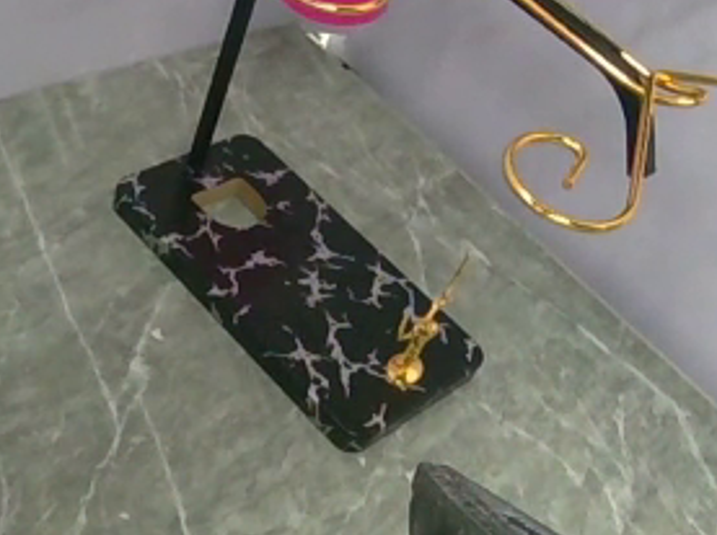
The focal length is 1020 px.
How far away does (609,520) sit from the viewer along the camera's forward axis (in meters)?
0.68

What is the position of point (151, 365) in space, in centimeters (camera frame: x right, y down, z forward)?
(-13.3, 6.3, 64.1)

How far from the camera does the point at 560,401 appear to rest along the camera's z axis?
74.4 centimetres

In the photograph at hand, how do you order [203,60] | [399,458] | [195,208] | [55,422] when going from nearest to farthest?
[55,422], [399,458], [195,208], [203,60]

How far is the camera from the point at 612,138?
33.12 inches

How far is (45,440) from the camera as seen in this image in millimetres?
575

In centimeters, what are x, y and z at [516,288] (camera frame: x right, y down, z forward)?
(11.8, 1.8, 81.5)

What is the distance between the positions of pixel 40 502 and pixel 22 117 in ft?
1.12

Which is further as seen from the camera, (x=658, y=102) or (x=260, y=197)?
(x=260, y=197)

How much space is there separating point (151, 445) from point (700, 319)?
1.492ft

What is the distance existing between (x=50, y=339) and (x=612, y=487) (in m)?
0.39

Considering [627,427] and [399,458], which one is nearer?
[399,458]

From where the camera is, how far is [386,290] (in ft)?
2.41

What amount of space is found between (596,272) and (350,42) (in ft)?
1.05

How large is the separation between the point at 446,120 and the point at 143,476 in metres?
0.49

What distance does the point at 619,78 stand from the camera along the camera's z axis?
1.667 ft

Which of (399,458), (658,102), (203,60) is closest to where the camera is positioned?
(658,102)

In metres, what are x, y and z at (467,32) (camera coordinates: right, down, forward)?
(0.087, -0.197, 0.905)

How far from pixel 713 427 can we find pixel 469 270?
208 millimetres

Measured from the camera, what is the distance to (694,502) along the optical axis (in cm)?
72.1

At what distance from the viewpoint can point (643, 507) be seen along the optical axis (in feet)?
2.30

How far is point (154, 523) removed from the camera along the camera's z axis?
0.56 metres
